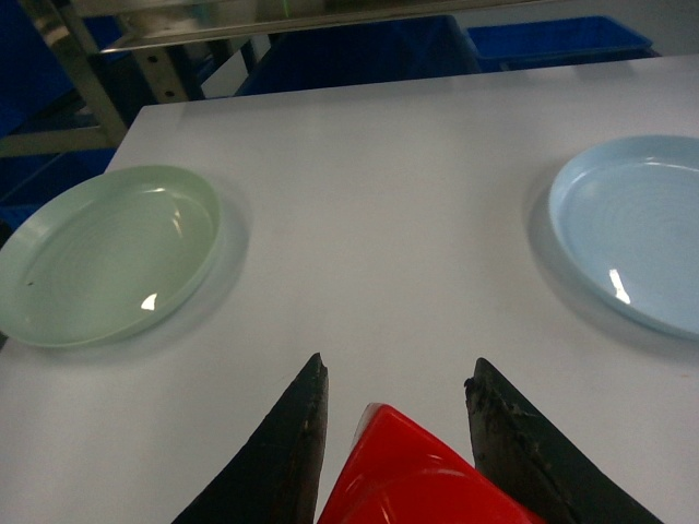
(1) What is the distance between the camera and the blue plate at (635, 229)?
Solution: 317 millimetres
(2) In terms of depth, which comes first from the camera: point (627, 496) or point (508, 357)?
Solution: Point (627, 496)
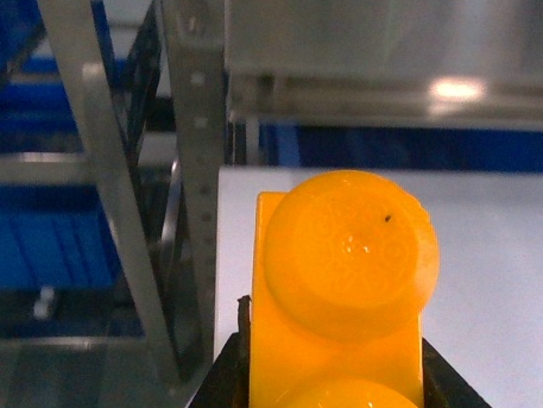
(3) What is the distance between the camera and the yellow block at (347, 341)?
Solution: 72 millimetres
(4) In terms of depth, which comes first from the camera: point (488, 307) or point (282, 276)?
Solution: Point (282, 276)
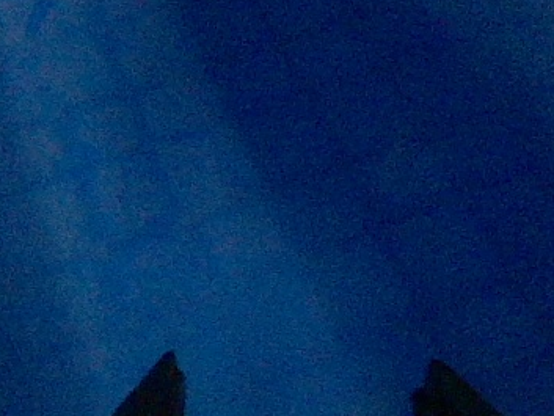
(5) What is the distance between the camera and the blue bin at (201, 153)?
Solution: 250 millimetres
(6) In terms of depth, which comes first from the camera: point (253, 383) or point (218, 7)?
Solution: Point (253, 383)
